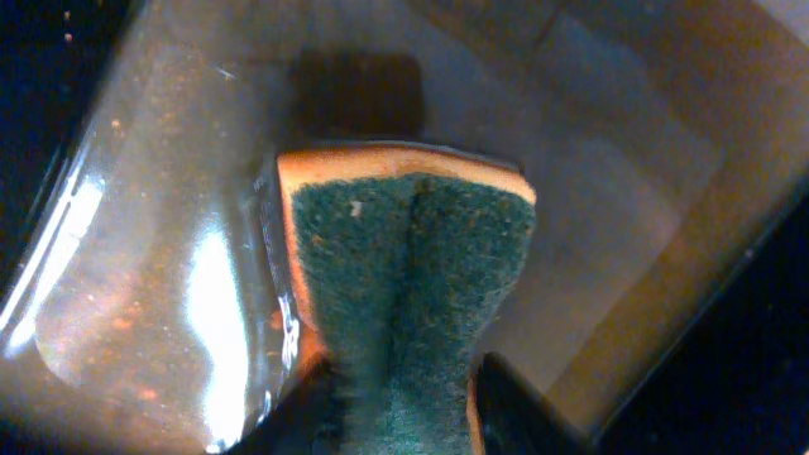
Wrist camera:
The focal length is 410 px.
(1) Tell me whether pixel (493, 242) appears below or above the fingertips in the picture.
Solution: above
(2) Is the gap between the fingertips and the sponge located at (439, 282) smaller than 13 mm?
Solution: no
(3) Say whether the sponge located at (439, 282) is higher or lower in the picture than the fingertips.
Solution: higher
